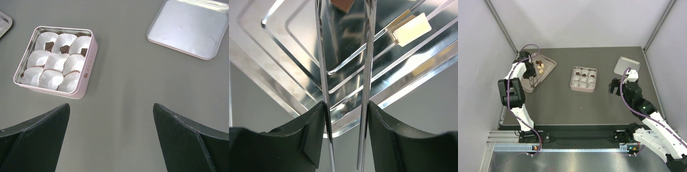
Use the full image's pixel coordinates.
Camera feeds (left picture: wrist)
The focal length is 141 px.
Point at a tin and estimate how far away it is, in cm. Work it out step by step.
Position in the image: (87, 68)
Endpoints: (25, 50), (91, 68)
Apparent size = √((91 − 25)² + (68 − 50)²) = 68 px
Physical size ≈ 19.1 cm
Distance = focal length × physical size / apparent size = 141 × 19.1 / 68 = 39.6 cm
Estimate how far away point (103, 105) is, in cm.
35.6
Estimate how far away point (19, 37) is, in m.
0.477
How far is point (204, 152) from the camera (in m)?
0.066
